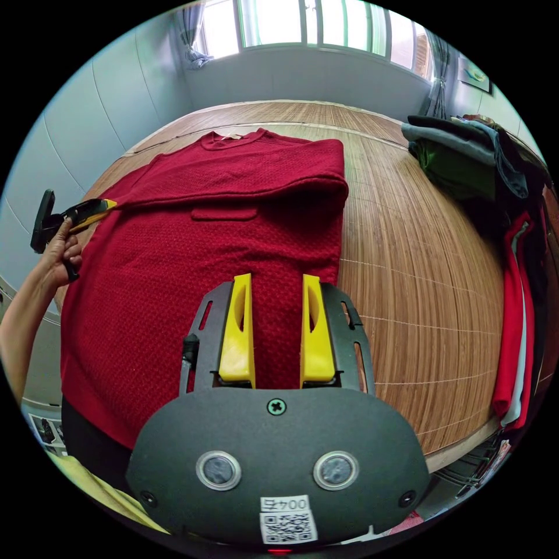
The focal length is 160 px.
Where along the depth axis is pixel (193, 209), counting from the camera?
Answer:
0.222 meters.
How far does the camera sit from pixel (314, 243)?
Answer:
0.191 meters.
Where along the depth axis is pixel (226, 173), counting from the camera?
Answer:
0.256 meters.
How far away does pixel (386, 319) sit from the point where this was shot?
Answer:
0.158 meters.
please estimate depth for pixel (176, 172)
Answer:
0.278 meters.
